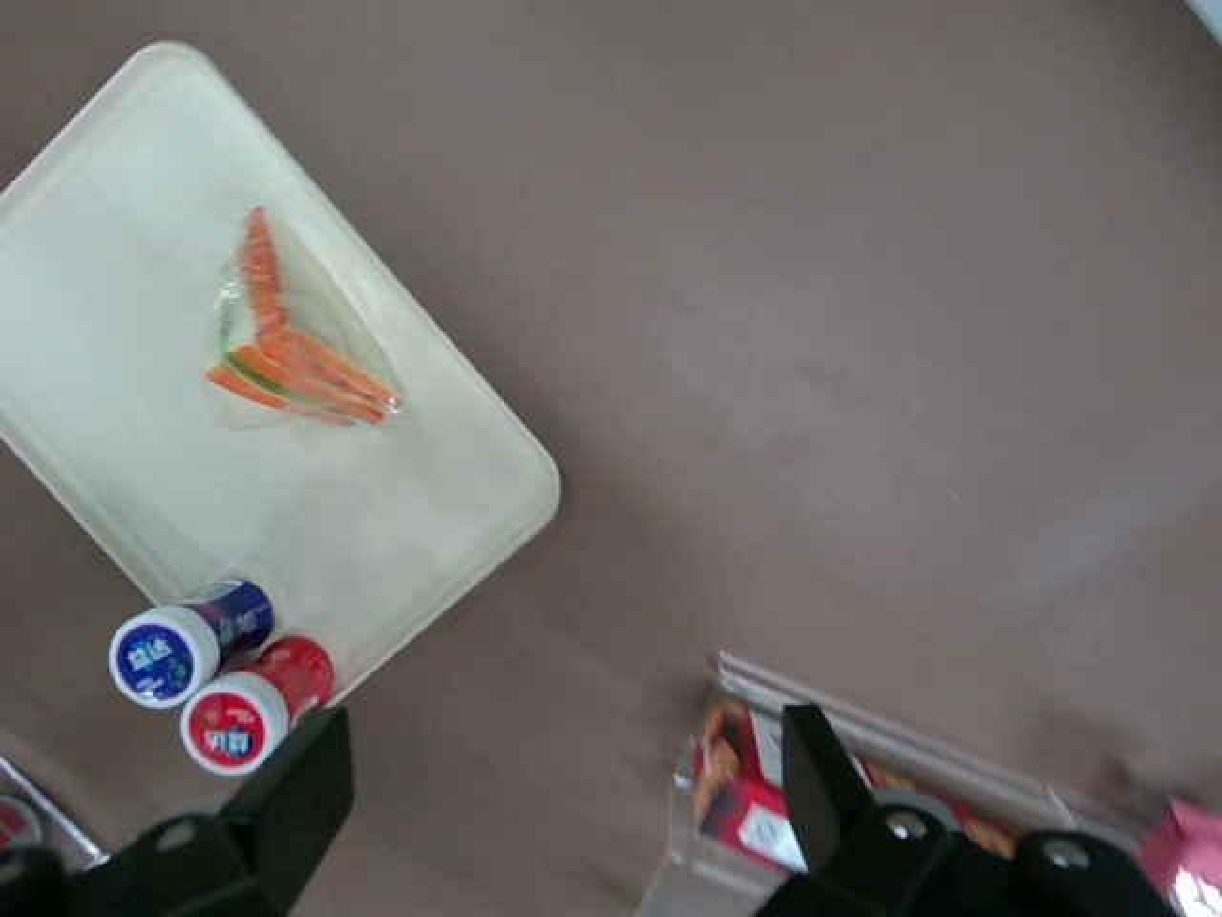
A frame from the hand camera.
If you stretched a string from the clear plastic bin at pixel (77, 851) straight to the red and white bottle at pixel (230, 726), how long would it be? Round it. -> 0.23 m
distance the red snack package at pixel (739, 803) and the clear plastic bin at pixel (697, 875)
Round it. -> 0.16 m
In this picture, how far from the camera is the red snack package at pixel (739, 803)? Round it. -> 0.37 m
